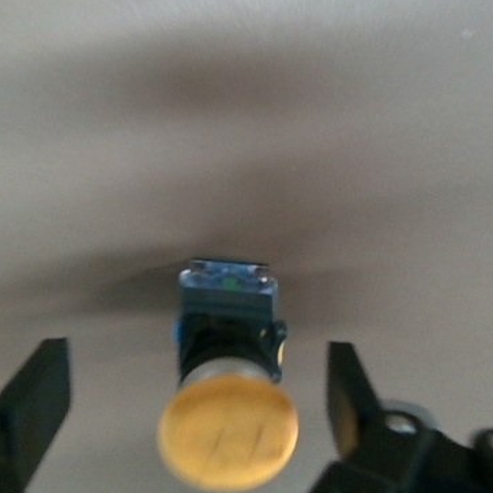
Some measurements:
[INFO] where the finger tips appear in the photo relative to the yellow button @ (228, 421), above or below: above
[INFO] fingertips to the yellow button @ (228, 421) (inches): 1.1
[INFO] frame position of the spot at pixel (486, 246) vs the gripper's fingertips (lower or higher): higher
